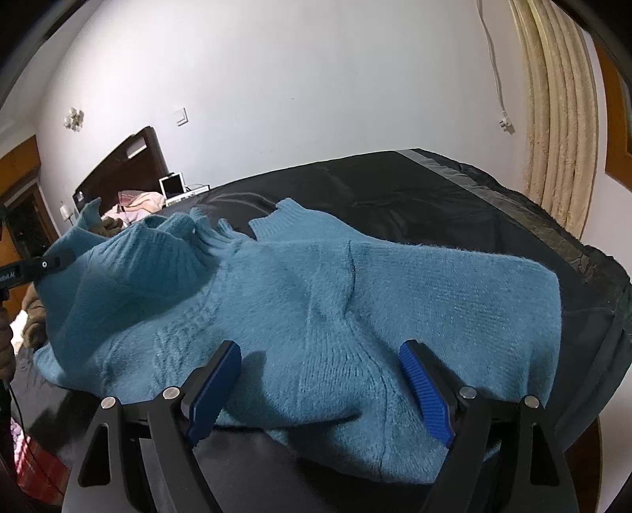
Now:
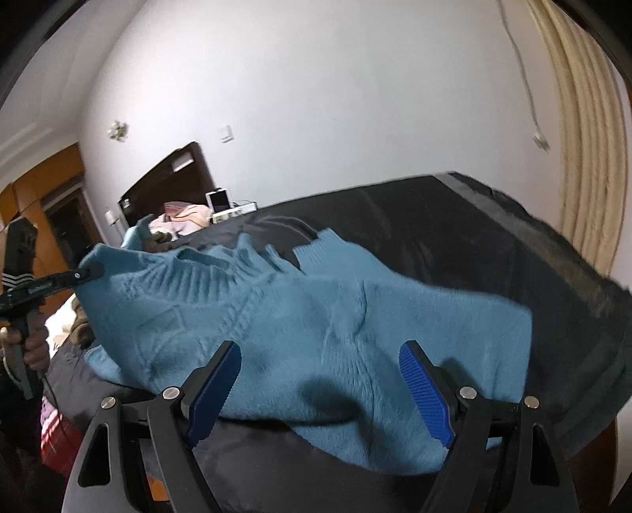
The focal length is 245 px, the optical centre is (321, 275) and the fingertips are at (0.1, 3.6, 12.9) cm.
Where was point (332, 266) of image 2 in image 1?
[294, 236]
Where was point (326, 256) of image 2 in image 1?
[286, 226]
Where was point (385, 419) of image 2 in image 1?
[385, 415]
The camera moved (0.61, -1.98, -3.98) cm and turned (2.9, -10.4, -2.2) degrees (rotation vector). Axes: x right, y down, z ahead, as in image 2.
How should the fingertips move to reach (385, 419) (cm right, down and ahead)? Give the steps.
Match in image 1: (385, 415)
Lens distortion: noticeable, but triangulation still works here
With the camera's turn undone = (385, 415) rotated by (-2.9, 10.4, 2.2) degrees = (432, 446)
Disparity in x = 432 - 385 = 47 px
Pixels from centre = 432 - 321 = 111 px
Depth = (focal length × move right - pixels from centre × move ahead) / disparity = (245 × 0.61 - 111 × (-3.98)) / 47 = (149.45 - (-441.78)) / 47 = 591.23 / 47 = 12.6 cm
Right of the camera ≈ 3.9 cm
Down from the camera ≈ 8.7 cm
From the fingertips = (right, down, depth) - fingertips = (3.9, 8.7, 12.6) - (0.1, 3.6, 12.9) = (3.8, 5.1, -0.3) cm
Is that point where the fingertips would close? no
